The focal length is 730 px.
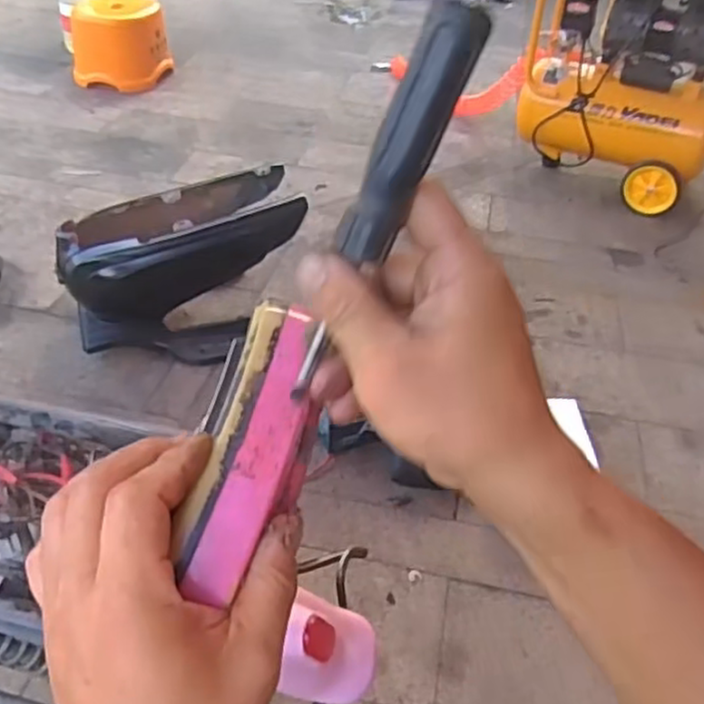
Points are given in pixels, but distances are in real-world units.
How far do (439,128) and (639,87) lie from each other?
1590mm

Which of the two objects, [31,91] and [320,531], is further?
[31,91]

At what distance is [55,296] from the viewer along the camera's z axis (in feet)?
4.650

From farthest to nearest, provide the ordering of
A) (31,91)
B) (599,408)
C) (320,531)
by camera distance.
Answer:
(31,91)
(599,408)
(320,531)

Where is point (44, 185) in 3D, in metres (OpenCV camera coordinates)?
(-0.732, -0.396, 1.707)

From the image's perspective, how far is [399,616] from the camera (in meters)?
0.984

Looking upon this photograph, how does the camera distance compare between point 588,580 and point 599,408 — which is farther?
point 599,408

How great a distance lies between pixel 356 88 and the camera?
2192 millimetres

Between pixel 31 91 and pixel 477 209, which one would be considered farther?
pixel 31 91

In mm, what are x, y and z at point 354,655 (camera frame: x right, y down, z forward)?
(2, 285, 692)

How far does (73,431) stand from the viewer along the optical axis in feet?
1.759

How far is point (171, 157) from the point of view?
1853mm

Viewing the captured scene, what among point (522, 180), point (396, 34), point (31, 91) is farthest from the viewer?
point (396, 34)

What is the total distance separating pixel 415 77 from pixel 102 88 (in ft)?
6.991

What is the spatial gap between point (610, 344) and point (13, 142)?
1518mm

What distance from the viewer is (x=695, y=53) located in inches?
60.32

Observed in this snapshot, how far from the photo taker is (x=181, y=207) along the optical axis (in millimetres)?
1342

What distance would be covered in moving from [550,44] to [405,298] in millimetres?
1620

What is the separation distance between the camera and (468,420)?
25.4cm

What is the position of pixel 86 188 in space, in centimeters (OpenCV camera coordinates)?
(-63.0, -38.9, 170.9)

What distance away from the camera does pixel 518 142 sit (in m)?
1.943

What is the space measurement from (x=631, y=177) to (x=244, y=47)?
1391 millimetres

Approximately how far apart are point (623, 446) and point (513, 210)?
0.661m
